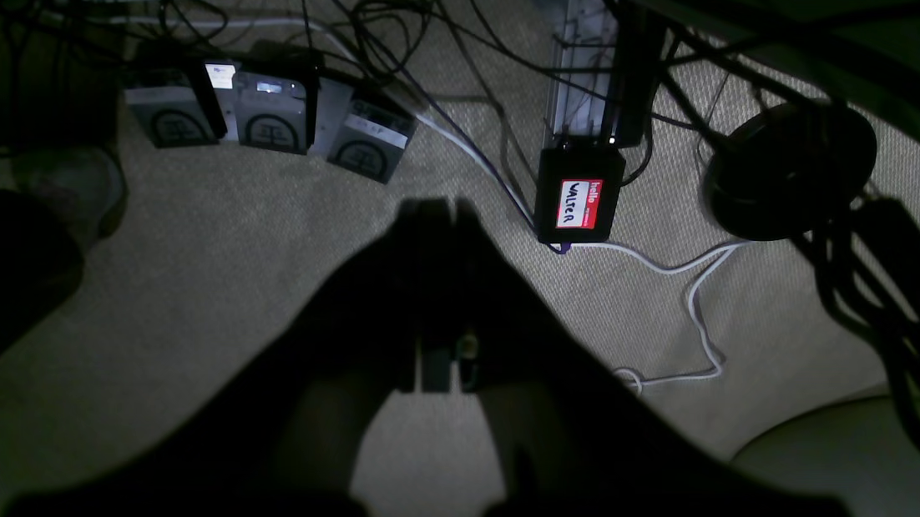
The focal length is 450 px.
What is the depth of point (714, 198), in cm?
68.2
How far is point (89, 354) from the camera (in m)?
0.95
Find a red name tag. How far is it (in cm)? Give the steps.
Position in the image: (578, 203)
Edge pixels: (575, 228), (582, 179)
Span in the image = sqrt((582 - 575)**2 + (228 - 179)**2) = 49 px
Real span ~ 6.7 cm
Depth = focal length * real span / span in the image = 450 * 6.7 / 49 = 61.5 cm
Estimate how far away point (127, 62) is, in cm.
55.1
